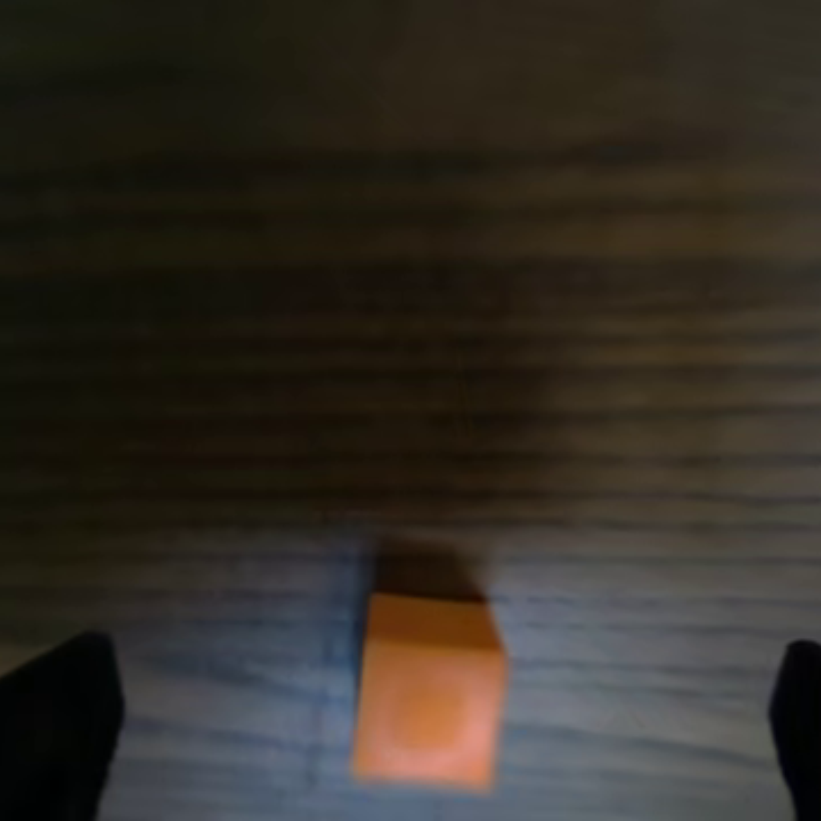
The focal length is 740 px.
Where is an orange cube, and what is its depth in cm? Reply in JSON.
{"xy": [436, 669], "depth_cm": 13.1}
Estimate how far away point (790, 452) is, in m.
0.162
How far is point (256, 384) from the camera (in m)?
0.150
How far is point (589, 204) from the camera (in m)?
0.153
